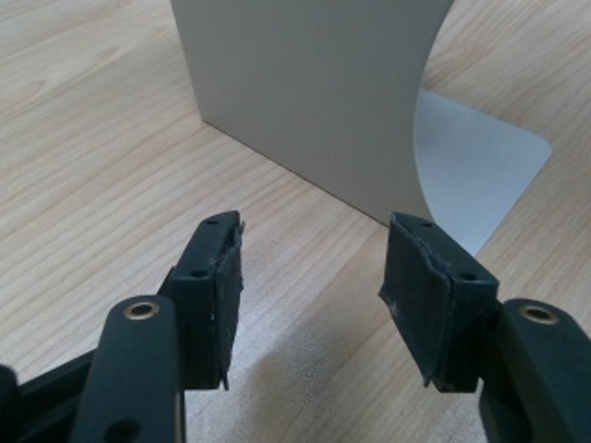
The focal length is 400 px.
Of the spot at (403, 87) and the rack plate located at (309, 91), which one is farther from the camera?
The rack plate located at (309, 91).

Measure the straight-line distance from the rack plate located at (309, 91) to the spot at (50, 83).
182 millimetres.

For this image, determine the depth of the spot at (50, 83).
225 millimetres.

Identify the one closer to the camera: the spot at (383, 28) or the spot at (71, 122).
The spot at (383, 28).

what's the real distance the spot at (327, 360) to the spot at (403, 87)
79 millimetres.

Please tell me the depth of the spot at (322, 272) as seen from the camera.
140 millimetres.

